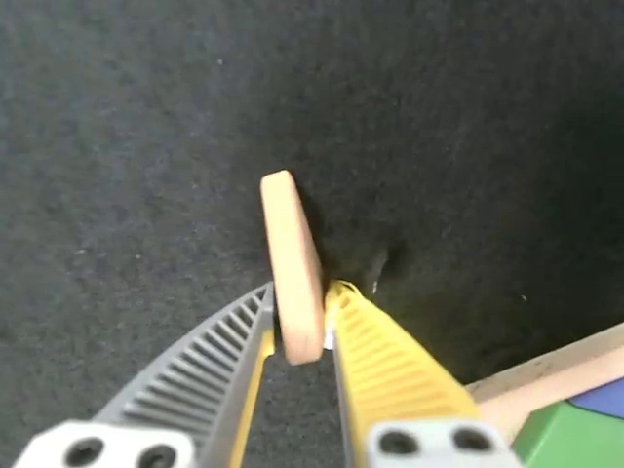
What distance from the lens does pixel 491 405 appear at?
124mm

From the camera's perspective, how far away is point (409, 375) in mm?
91

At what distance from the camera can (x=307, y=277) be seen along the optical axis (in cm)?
10.9

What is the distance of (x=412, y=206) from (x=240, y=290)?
0.052m

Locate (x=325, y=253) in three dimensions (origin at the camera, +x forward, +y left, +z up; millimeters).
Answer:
(118, -6, -7)

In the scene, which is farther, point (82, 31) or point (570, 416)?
point (570, 416)

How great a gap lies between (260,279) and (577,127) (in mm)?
86

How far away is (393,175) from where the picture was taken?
0.109 m

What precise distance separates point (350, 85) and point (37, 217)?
0.089 m

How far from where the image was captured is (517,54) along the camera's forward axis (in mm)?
97

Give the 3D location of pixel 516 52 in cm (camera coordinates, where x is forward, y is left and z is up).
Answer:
(9.7, -4.7, 3.8)

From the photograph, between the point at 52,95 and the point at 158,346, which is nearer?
the point at 52,95

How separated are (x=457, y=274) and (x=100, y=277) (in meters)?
0.098

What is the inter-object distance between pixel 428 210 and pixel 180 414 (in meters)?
0.073

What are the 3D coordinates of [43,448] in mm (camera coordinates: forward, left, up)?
(68, 40, -34)

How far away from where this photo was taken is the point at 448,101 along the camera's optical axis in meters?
0.102

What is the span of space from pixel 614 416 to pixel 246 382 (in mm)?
104

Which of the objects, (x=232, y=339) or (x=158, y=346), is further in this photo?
(x=158, y=346)

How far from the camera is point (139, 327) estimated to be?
12.8 cm

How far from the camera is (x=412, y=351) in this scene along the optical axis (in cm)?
9.7

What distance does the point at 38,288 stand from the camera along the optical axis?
0.126 m
